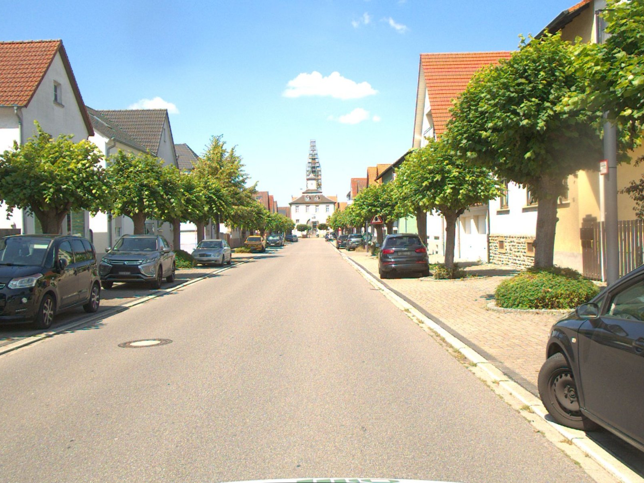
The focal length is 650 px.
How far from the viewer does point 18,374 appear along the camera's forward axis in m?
7.67

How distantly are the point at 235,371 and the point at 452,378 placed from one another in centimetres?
242

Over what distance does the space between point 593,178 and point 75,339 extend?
15.1 meters

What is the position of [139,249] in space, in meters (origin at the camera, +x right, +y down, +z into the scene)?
(-6.47, 0.28, 22.90)

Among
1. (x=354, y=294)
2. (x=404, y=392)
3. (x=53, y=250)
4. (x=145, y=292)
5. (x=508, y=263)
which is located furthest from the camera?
(x=508, y=263)

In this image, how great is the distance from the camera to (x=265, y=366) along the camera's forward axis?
7689 millimetres

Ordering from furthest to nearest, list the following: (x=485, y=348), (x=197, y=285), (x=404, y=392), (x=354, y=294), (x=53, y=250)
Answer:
(x=197, y=285) → (x=354, y=294) → (x=53, y=250) → (x=485, y=348) → (x=404, y=392)

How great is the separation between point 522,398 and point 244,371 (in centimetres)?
297

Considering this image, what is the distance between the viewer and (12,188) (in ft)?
52.1

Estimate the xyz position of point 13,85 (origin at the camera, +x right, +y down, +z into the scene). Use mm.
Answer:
(-11345, -5459, 23705)

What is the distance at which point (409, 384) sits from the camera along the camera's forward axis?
22.2ft

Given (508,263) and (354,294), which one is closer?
(354,294)

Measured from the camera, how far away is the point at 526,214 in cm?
2404

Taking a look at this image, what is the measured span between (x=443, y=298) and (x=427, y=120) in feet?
102

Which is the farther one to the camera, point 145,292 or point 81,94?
point 81,94

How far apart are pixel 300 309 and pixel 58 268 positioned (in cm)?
482

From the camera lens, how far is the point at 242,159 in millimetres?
46231

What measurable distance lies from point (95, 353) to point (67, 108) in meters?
20.7

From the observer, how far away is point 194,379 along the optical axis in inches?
276

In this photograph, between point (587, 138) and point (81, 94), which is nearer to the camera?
point (587, 138)

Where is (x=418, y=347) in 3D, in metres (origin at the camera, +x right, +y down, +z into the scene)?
(1.35, 1.42, 9.14)

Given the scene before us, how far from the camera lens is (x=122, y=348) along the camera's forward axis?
922 cm

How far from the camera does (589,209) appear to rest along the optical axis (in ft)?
62.8
